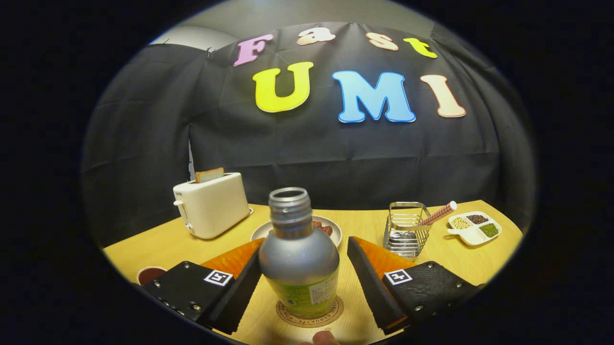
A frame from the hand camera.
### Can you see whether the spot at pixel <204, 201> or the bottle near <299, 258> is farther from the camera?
The spot at pixel <204, 201>

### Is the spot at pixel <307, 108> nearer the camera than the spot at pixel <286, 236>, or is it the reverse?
The spot at pixel <286, 236>

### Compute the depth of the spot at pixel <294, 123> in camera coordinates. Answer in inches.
25.1 inches

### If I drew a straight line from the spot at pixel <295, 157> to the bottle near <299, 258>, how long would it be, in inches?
23.3 inches

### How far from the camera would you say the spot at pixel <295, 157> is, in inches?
25.9 inches

